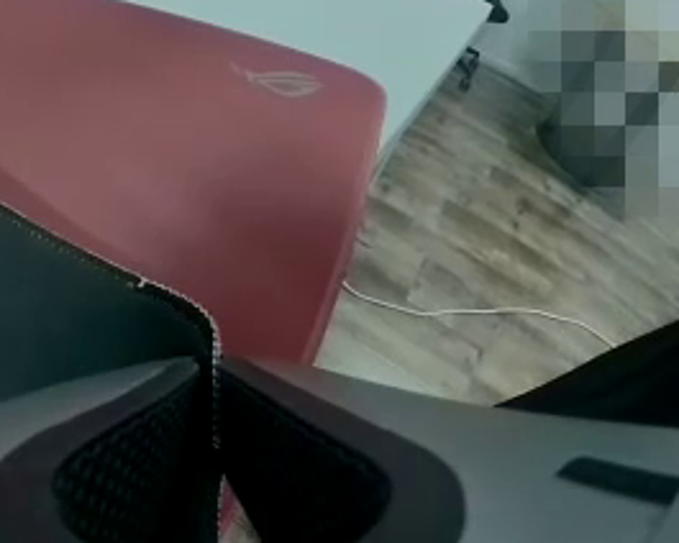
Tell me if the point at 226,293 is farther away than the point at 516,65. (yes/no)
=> no
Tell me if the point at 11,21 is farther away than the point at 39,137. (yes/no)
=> yes
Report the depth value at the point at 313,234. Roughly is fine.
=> around 16 centimeters
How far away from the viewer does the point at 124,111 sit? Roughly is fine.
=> around 16 centimeters
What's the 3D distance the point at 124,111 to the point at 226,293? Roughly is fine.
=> around 11 centimeters
